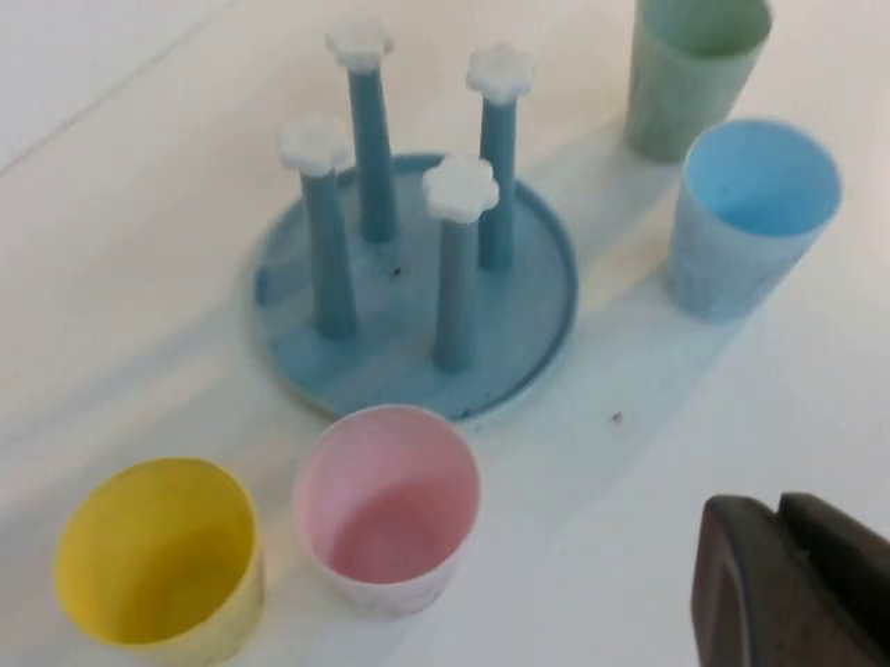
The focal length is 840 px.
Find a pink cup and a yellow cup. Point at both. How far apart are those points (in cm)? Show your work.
Pink cup: pixel (387, 487), depth: about 40.7 cm
Yellow cup: pixel (159, 563), depth: about 39.2 cm
Gap in the image plane: about 10.9 cm
Depth gap = 40.7 - 39.2 = 1.5 cm
Distance = sqrt(gap in the image plane^2 + depth gap^2) = sqrt(10.9^2 + 1.5^2) = 11.0 cm
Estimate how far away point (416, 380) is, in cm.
46.9
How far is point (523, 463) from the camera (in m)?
0.443
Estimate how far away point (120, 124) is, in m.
0.575
